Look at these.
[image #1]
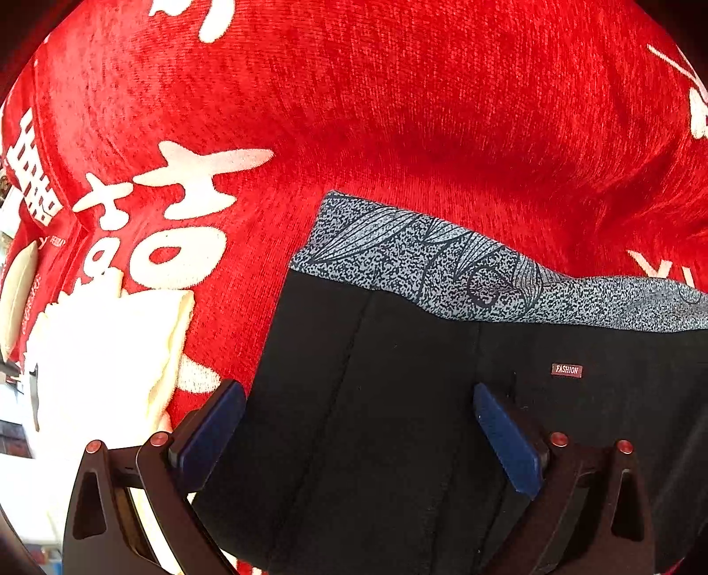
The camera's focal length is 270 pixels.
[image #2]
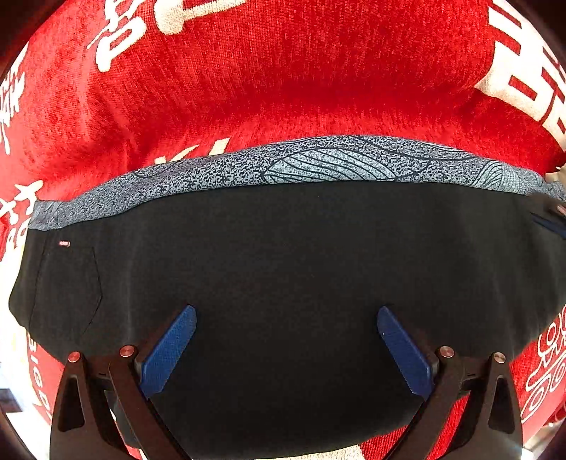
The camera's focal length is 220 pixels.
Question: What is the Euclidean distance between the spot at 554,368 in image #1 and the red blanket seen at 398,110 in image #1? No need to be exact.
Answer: Best guess: 171mm.

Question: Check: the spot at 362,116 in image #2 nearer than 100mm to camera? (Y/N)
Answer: N

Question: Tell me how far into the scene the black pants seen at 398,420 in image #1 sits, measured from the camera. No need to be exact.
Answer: Somewhere near 111mm.

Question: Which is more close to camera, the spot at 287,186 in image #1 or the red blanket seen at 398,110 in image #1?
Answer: The red blanket seen at 398,110 in image #1 is nearer.

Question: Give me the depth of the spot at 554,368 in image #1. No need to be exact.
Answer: 113mm, roughly.

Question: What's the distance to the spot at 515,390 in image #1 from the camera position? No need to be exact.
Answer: I'd say 110mm.

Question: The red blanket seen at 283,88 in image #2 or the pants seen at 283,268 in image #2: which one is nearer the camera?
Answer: Should be the pants.

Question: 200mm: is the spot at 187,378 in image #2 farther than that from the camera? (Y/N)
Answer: N

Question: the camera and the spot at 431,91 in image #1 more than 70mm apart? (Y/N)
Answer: Y

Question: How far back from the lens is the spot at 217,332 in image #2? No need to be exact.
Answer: Depth: 118mm.

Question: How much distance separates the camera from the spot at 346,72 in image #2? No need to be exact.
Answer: 145mm or so.

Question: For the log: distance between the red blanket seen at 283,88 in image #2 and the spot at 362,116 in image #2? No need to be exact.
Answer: My estimate is 78mm.

